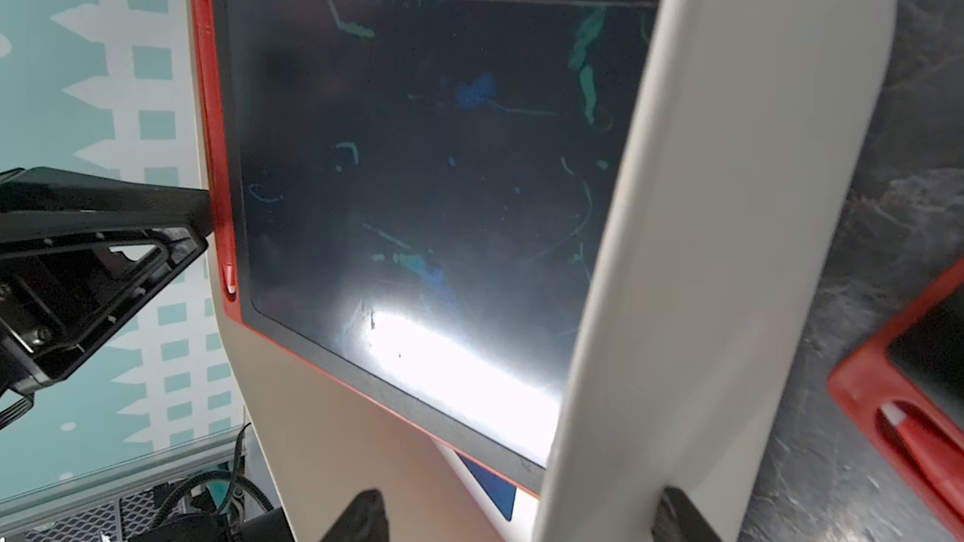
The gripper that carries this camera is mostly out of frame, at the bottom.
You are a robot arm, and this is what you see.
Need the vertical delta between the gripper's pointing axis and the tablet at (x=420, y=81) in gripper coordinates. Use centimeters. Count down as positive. -6.2
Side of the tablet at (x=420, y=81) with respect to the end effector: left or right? left
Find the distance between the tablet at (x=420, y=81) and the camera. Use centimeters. 14.4
